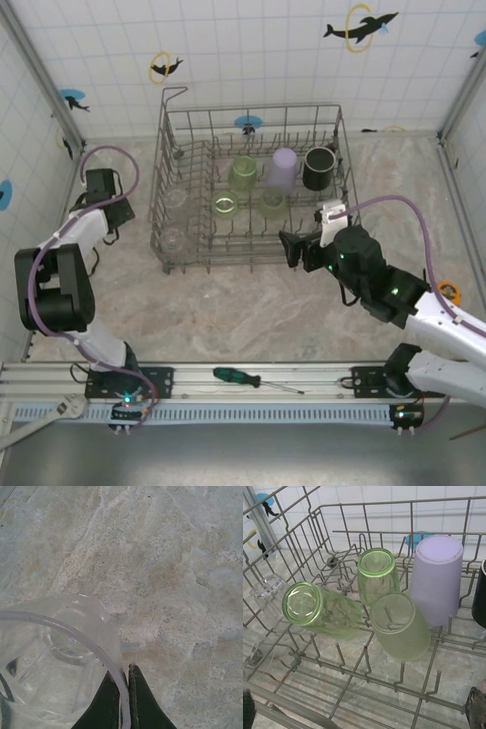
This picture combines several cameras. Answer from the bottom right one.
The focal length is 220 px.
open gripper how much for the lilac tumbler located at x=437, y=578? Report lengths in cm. Approx. 7.1 cm.
